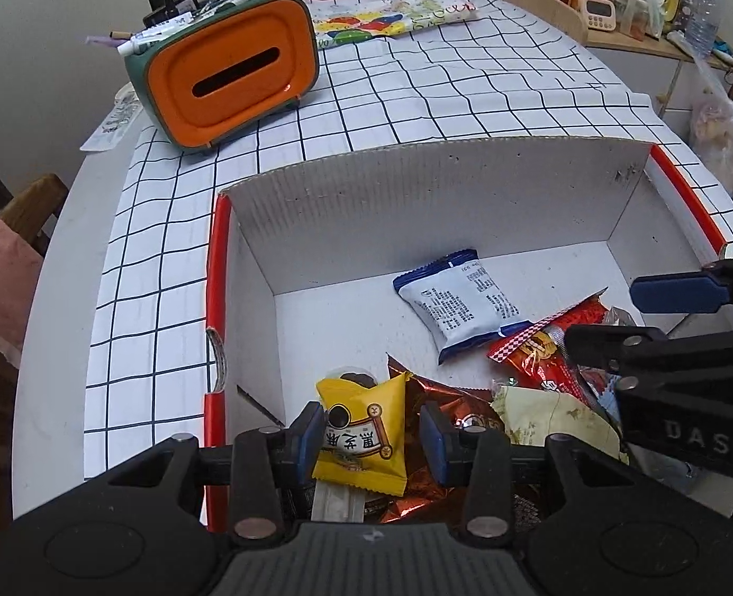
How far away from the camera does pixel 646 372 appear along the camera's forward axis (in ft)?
0.321

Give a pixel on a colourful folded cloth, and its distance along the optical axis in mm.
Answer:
[391, 14], 547 mm

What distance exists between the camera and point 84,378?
272 mm

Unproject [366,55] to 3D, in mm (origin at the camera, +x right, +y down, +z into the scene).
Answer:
(-1, -347, 492)

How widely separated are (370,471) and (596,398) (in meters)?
0.121

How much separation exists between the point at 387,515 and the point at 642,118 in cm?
54.3

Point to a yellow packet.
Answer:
(363, 434)

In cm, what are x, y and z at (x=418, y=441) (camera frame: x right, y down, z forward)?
(2.3, 6.5, 17.0)

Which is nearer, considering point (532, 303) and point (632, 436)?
point (632, 436)

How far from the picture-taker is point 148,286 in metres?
0.311

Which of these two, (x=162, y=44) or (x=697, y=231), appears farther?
(x=162, y=44)

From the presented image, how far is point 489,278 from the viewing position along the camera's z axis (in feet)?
0.838

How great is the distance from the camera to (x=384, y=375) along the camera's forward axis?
0.828ft

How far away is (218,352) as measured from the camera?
0.162 m

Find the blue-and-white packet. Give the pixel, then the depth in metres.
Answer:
(460, 308), 0.245 metres

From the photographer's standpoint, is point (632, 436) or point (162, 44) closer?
point (632, 436)

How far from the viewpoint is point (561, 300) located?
0.879 feet

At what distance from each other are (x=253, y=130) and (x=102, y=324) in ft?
0.870

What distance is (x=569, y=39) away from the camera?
48.9 centimetres

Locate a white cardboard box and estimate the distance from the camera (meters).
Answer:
(429, 202), 0.238 meters

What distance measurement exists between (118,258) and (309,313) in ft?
0.705
